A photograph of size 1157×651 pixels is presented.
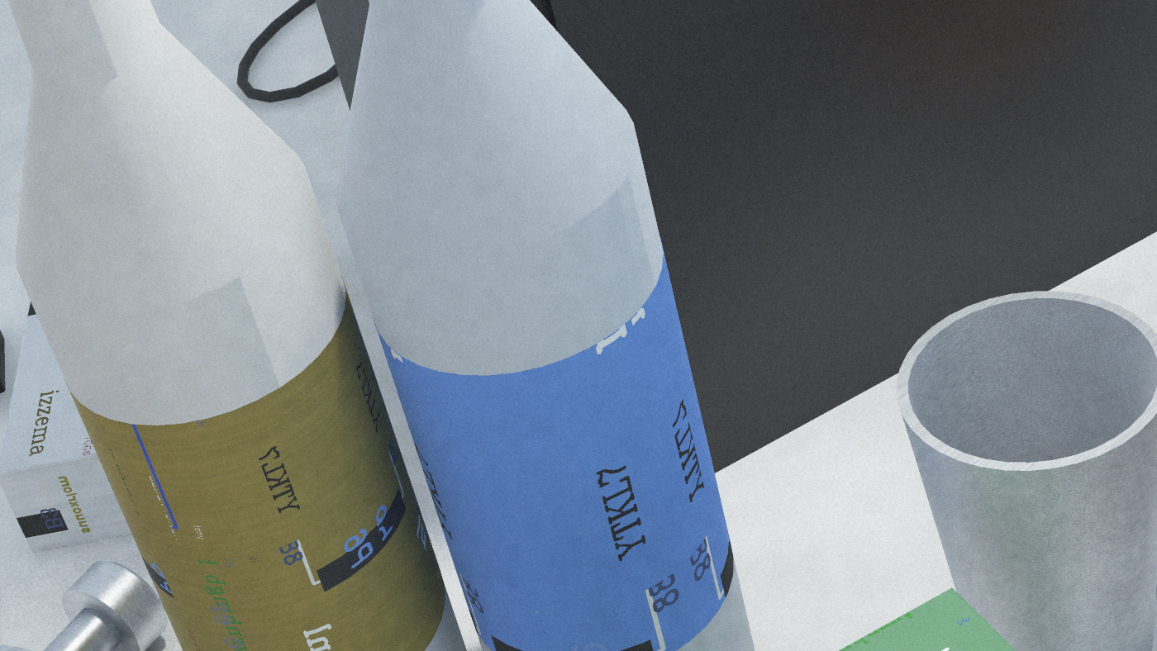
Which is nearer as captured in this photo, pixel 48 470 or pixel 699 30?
pixel 699 30

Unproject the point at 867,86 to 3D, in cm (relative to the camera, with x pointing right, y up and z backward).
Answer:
(8.6, 7.1, -74.5)

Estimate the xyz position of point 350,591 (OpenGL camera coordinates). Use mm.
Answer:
(-61, -71, -669)

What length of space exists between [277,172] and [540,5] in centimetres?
10.1

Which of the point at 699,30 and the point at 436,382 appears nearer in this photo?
the point at 436,382

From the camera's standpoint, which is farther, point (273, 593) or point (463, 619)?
point (463, 619)

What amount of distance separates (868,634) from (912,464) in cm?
16.2

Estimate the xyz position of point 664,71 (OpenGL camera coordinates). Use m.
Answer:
(0.024, 0.071, -0.705)

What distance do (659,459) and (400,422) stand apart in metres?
0.213

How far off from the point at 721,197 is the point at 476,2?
7.04 inches

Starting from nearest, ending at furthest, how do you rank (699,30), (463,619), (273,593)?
(273,593) → (699,30) → (463,619)

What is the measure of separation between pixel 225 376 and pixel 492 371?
0.216ft

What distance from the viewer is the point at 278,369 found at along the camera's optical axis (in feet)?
2.044

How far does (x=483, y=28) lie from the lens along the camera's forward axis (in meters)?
0.577

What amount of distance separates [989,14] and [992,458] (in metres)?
0.144

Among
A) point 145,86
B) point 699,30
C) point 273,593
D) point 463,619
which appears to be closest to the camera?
point 145,86

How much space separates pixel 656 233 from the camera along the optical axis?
62.9cm

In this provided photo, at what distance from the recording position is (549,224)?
1.934 feet

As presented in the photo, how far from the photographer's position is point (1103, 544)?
2.103 feet

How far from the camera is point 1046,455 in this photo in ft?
2.284

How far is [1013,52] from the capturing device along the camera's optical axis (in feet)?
2.518

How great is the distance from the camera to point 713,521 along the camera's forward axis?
2.228ft

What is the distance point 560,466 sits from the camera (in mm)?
631
